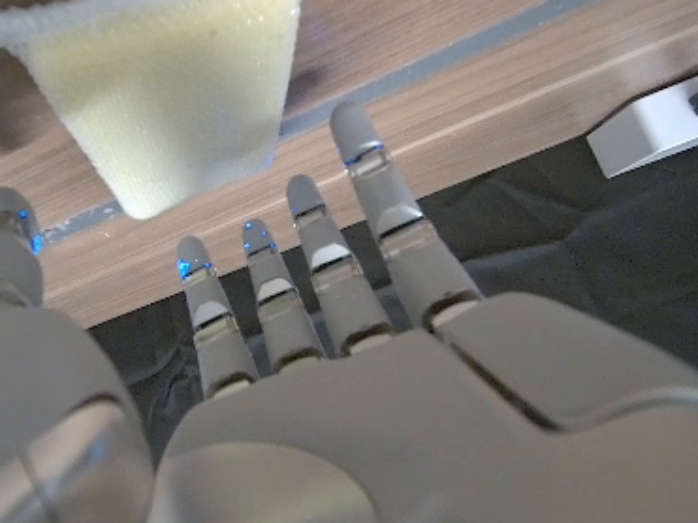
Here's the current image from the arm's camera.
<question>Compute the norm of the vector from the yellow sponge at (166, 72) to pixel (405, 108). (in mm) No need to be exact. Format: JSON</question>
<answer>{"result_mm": 155}</answer>
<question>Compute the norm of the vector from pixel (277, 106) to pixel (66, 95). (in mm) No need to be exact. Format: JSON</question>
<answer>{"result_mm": 69}</answer>
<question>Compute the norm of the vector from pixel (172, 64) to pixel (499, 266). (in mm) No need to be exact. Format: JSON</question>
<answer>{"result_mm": 407}</answer>
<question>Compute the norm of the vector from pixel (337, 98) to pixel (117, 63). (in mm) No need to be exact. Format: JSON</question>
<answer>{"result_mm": 113}</answer>
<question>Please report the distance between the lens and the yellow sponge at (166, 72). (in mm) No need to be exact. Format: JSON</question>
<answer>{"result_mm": 109}</answer>
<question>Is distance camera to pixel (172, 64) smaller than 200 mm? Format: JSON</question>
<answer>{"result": true}</answer>
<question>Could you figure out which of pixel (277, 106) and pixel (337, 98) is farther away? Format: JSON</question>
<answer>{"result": "pixel (337, 98)"}</answer>
